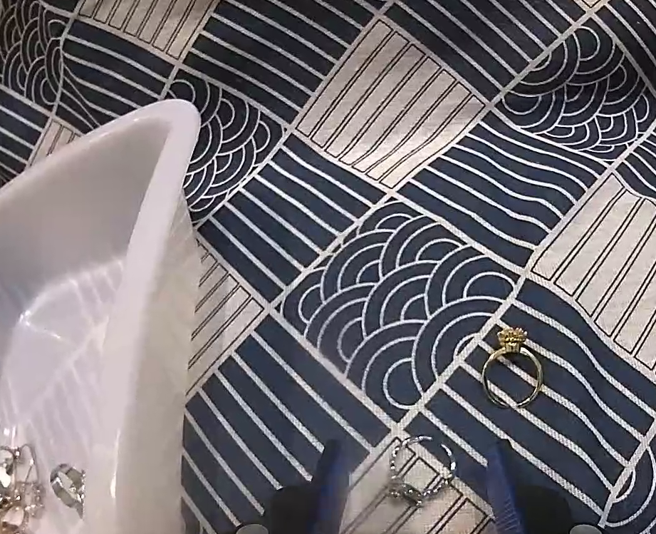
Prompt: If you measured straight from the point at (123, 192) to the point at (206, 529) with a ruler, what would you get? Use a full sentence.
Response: In the real scene, the point at (123, 192) and the point at (206, 529) are separated by 0.158 m, point to point.

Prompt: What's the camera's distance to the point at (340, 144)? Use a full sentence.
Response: The estimated depth of the point at (340, 144) from the camera is 0.225 m.

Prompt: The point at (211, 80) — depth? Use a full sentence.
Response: The camera is separated from the point at (211, 80) by 0.216 m.

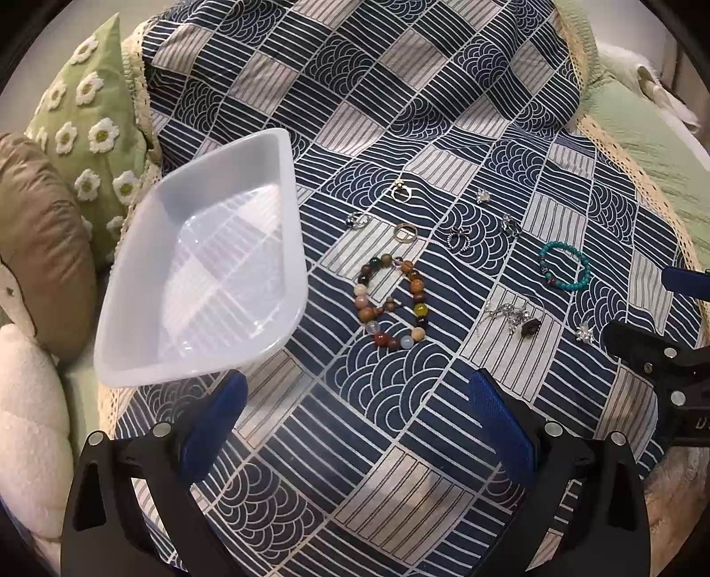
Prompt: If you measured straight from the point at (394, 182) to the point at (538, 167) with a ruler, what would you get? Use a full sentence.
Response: In the real scene, the point at (394, 182) and the point at (538, 167) are separated by 0.200 m, point to point.

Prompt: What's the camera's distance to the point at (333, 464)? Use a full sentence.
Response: The estimated depth of the point at (333, 464) from the camera is 0.165 m.

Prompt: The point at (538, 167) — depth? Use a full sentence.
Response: The camera is separated from the point at (538, 167) by 0.269 m.

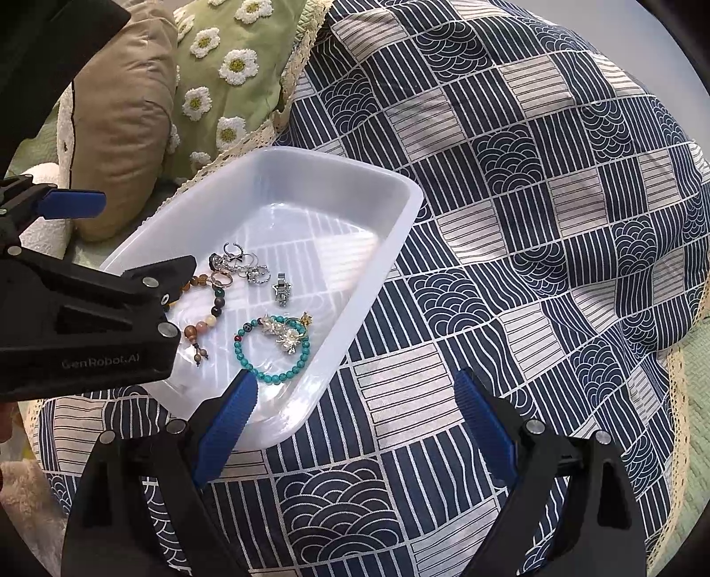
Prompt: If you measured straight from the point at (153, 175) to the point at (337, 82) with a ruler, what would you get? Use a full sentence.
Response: In the real scene, the point at (153, 175) and the point at (337, 82) are separated by 0.252 m, point to point.

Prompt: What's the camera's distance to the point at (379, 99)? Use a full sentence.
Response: The estimated depth of the point at (379, 99) from the camera is 0.258 m.

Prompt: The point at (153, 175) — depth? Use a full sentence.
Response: The camera is separated from the point at (153, 175) by 0.228 m.

